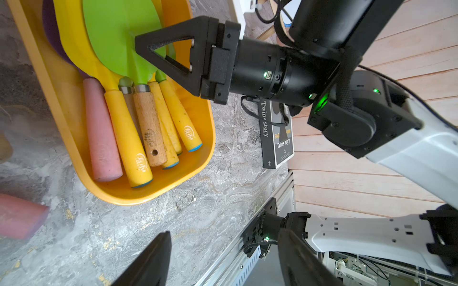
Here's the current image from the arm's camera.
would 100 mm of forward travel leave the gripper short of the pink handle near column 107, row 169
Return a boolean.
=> false
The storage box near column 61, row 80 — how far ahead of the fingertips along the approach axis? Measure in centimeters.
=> 10.5
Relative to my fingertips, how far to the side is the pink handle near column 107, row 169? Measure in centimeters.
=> 11.3 left
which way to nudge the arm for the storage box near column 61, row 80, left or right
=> left
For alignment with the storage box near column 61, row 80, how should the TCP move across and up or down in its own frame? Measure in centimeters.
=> 16.0 left, then 7.1 up
